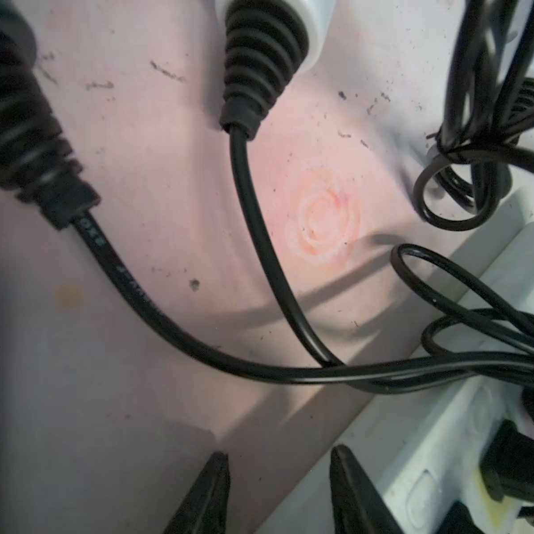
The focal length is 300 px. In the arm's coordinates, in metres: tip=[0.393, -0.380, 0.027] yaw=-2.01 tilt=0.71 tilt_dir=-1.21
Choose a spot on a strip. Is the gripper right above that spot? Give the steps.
Strip: at (440, 443)
Spot straight below the gripper: (267, 443)
Error right in the picture ≈ 0.054 m
Error up in the picture ≈ -0.002 m
Picture right, in the arm's axes = (cos(yaw), sin(yaw)) = (cos(-2.01), sin(-2.01)) = (-0.425, -0.905)
Picture up, in the arm's axes = (-sin(yaw), cos(yaw)) = (0.905, -0.425)
Move = error right × picture right + error up × picture up = 0.054 × (-0.425, -0.905) + (-0.002) × (0.905, -0.425) = (-0.025, -0.048) m
Target = tip + move = (0.393, -0.380) + (-0.025, -0.048) = (0.368, -0.428) m
Distance to move = √((-0.025)² + (-0.048)²) = 0.054 m
Lined up (within 0.02 m)? 0.054 ≥ 0.02, so no
